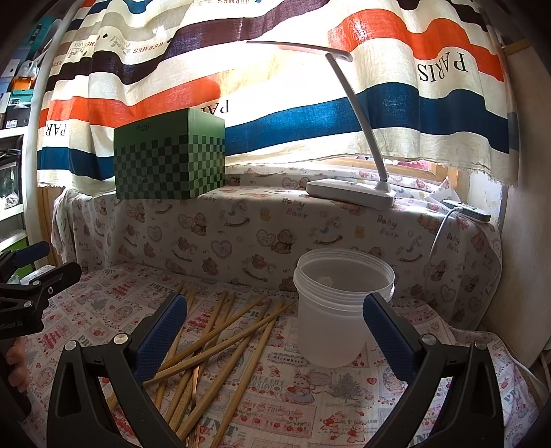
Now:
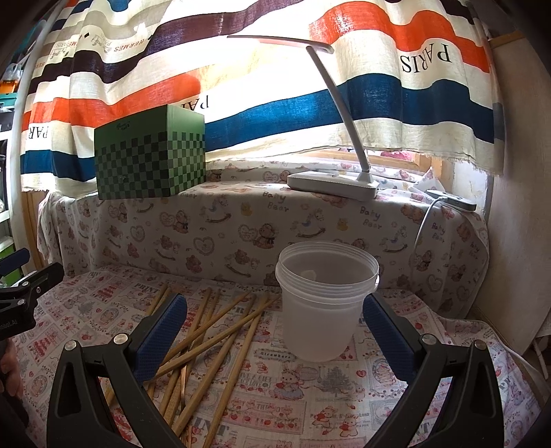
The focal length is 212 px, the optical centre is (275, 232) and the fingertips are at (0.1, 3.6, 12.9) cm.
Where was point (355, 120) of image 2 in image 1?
[374, 129]
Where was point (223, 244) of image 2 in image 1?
[241, 248]
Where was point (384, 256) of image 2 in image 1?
[399, 265]
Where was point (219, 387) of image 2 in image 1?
[231, 389]
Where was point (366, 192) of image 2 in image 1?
[384, 201]
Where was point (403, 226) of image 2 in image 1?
[419, 235]
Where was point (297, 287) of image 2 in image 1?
[314, 292]
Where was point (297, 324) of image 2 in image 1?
[312, 329]
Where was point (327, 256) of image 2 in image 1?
[343, 263]
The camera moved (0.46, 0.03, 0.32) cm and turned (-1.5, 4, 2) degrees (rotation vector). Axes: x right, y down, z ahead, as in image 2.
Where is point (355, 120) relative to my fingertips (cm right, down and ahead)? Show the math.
Match in image 1: (374, 129)
Lens distortion: too large to triangulate
Estimated depth ≈ 26.3 cm
Right of the camera ≈ 11.8 cm
Down from the camera ≈ -16.4 cm
From the fingertips = (right, down, depth) - fingertips = (11.8, -16.4, 26.3) - (0.1, 3.6, 12.9) = (11.7, -20.0, 13.4) cm
Between the fingers? no
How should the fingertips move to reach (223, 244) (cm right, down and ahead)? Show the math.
Match in image 1: (241, 248)
Lens distortion: small
Without the rotation = (241, 248) rotated by (1.5, -4, -2) degrees = (226, 244)
Shift in x = 226 - 223 = 3 px, too small to triangulate
Estimated depth ≈ 31.0 cm
Right of the camera ≈ -7.8 cm
Down from the camera ≈ 1.8 cm
From the fingertips = (right, down, depth) - fingertips = (-7.8, 1.8, 31.0) - (0.1, 3.6, 12.9) = (-7.9, -1.8, 18.1) cm
Between the fingers? no
